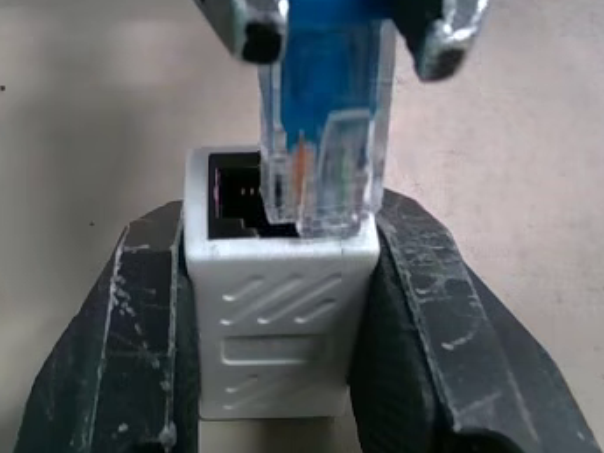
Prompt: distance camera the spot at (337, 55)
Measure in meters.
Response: 0.063 m

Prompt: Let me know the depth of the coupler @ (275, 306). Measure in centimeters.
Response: 7.8 cm

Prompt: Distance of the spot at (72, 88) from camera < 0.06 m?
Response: no

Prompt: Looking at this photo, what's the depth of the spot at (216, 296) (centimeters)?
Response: 7.6 cm

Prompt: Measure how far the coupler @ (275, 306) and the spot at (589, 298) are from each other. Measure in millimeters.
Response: 53 mm

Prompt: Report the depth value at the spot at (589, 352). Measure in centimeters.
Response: 10.1 cm

